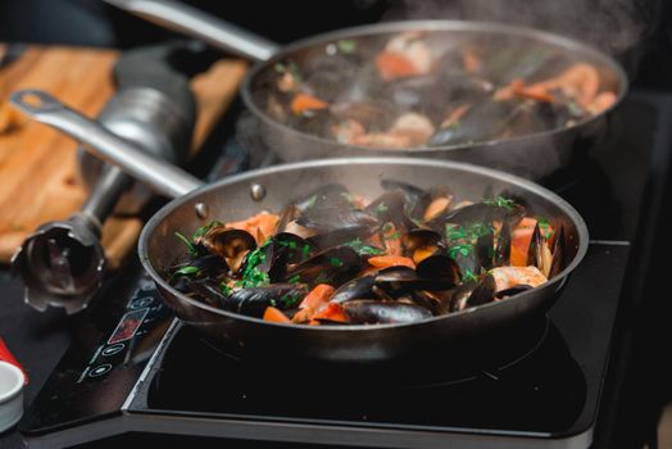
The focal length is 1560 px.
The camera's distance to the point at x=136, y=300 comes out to 112.8 centimetres.
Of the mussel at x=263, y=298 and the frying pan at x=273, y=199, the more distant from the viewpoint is the frying pan.
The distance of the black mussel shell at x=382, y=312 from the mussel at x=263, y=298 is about 7.9 centimetres.
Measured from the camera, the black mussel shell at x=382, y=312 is 96.0 centimetres away.
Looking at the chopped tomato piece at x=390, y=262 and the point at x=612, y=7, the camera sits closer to the chopped tomato piece at x=390, y=262.
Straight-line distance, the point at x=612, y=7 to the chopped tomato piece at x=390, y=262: 57.4 centimetres.
